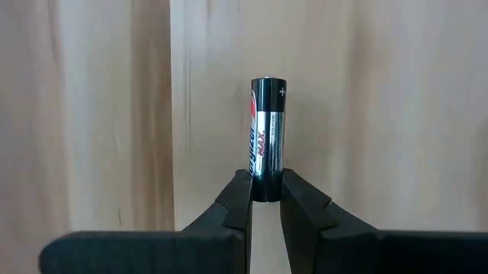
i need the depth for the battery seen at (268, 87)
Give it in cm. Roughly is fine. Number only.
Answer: 9
